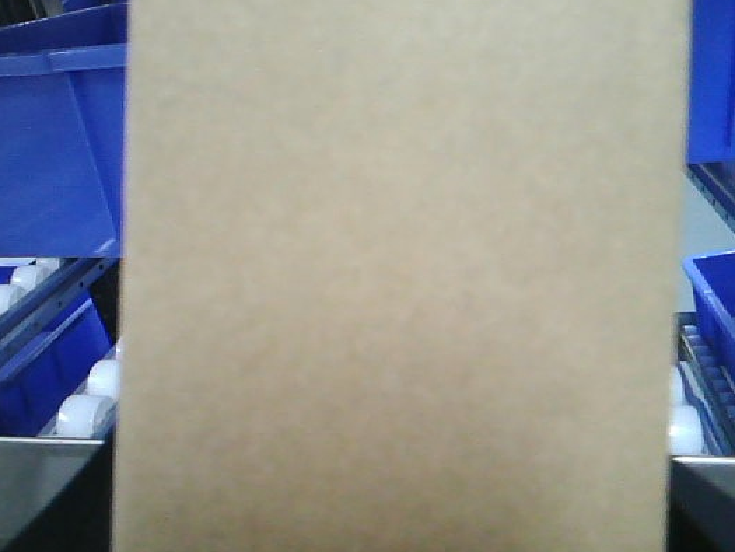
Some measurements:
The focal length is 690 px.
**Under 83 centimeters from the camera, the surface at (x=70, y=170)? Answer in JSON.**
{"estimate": true}

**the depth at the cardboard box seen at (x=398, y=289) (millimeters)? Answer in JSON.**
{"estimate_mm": 72}

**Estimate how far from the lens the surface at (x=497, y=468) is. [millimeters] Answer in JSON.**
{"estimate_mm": 73}

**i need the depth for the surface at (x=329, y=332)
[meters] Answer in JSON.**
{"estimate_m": 0.073}

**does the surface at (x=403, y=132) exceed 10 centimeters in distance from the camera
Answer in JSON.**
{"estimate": false}

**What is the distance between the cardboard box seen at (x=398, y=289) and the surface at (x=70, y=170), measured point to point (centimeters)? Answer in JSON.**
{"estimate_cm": 53.0}

